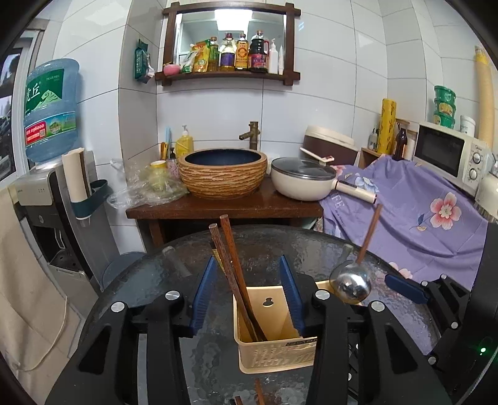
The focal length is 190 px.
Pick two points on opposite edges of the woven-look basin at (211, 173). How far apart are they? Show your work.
Actual size ≈ 33.6 cm
Edge pixels: (180, 174), (264, 174)
Apparent size = 264 - 180 = 84 px
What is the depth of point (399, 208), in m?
0.644
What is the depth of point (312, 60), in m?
0.809
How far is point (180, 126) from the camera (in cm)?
94.7
